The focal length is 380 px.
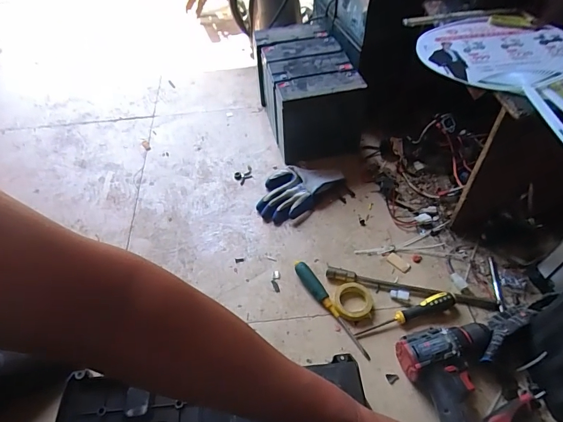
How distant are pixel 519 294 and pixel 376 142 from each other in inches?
16.57

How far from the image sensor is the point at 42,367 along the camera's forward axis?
560 millimetres

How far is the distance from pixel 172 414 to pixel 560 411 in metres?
0.53

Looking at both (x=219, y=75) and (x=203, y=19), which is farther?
(x=203, y=19)

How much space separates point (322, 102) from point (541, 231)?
0.47 metres

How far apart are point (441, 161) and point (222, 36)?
82.0 cm

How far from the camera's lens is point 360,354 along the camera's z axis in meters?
0.60

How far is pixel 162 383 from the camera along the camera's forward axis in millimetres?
312

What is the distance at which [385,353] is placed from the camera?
1.937 ft

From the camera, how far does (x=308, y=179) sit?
80.0 centimetres

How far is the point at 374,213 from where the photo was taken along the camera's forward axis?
0.76 m

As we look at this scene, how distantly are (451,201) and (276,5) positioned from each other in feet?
2.11

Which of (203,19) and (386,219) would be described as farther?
(203,19)

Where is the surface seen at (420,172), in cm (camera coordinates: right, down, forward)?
(29.7, -8.3, 81.1)

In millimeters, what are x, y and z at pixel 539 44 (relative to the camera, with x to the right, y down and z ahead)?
(388, -251, 574)

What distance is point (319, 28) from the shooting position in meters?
0.90

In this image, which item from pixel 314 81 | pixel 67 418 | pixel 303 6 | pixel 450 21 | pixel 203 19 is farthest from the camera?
pixel 203 19

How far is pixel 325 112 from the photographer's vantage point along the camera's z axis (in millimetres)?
772

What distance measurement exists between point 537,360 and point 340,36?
2.348 ft

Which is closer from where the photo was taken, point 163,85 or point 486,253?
point 486,253

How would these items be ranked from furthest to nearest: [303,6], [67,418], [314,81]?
1. [303,6]
2. [314,81]
3. [67,418]

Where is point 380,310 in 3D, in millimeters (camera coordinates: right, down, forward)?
(165, 166, 634)

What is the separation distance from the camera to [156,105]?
103.7 cm
